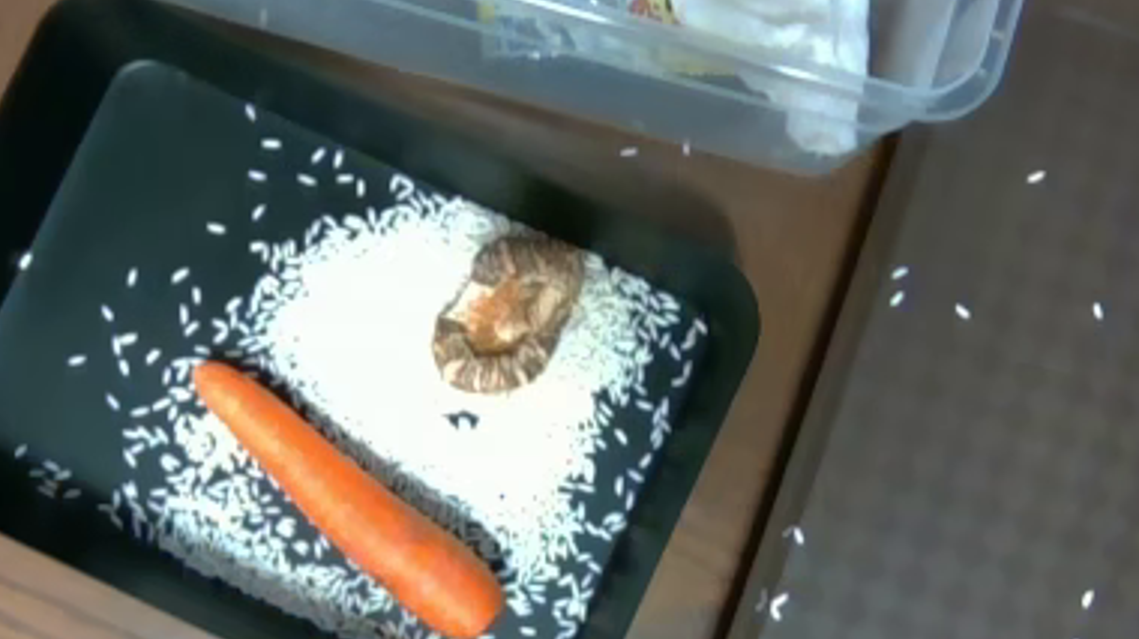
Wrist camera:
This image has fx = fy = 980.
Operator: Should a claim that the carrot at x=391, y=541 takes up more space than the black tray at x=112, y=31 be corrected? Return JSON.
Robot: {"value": "yes"}
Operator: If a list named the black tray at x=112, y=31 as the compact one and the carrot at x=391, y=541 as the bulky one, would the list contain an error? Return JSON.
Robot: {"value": "yes"}
